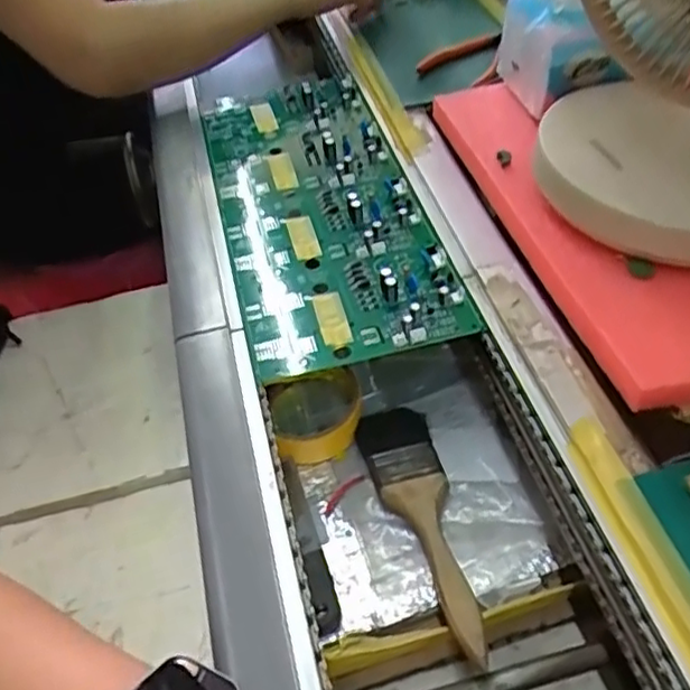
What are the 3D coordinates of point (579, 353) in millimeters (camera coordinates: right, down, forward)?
(150, 5, 458)

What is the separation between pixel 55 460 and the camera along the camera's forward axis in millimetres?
712

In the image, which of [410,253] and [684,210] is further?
[410,253]

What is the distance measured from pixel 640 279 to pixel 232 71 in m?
0.49

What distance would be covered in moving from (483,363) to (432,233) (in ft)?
0.39

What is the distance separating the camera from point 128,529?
2.156 ft

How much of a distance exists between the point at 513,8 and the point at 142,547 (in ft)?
1.88

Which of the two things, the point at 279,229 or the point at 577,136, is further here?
the point at 279,229

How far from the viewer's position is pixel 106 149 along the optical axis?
2.418 ft

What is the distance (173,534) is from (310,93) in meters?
0.44

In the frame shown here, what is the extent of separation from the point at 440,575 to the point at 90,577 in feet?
1.15

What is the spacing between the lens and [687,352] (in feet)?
1.37

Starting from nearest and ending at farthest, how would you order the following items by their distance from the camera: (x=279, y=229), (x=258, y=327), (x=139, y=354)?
(x=258, y=327) → (x=279, y=229) → (x=139, y=354)

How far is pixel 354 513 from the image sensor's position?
1.620 ft

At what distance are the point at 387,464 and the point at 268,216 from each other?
0.23 m

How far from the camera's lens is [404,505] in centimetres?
47.8

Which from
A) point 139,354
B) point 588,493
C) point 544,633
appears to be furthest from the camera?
point 139,354

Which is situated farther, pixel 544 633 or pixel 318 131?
pixel 318 131

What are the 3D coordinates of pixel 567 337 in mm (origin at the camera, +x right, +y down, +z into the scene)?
(145, -5, 465)

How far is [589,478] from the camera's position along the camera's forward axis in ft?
1.32

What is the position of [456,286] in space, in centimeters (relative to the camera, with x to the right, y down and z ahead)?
(8.0, -4.2, 51.5)

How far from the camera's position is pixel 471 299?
51.1 cm

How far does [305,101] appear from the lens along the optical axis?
27.56 inches
